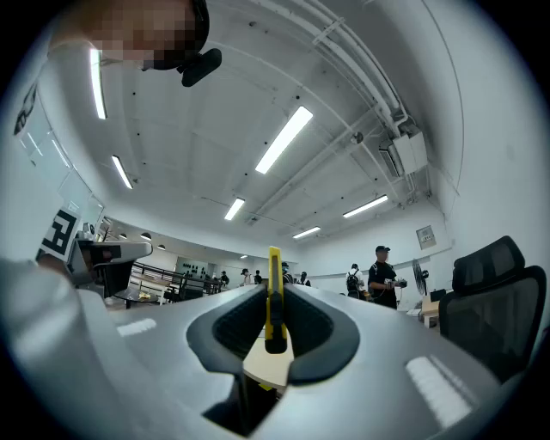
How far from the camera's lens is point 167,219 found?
144.25 inches

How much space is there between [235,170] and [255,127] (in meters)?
1.286

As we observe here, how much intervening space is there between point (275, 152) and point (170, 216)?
4.228 m

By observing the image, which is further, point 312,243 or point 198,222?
point 312,243

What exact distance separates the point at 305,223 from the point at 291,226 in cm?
58.6

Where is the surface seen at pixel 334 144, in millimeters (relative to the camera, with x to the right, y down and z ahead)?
(1172, -1478, 2235)

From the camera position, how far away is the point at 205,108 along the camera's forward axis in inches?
70.68

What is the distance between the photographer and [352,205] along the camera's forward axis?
3907mm

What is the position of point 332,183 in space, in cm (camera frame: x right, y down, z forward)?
(149.3, -94.5, 320.2)

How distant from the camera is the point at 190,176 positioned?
3351 millimetres

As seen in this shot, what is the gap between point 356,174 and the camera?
2.814 metres

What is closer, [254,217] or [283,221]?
[254,217]

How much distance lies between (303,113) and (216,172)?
275.9cm

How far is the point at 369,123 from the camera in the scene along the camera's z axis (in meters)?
1.657

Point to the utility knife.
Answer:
[274, 296]

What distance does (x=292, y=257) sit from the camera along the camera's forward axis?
6277mm

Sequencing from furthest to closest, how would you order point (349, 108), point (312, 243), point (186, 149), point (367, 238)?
point (312, 243)
point (367, 238)
point (186, 149)
point (349, 108)

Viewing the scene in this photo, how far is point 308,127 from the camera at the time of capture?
2.077 metres
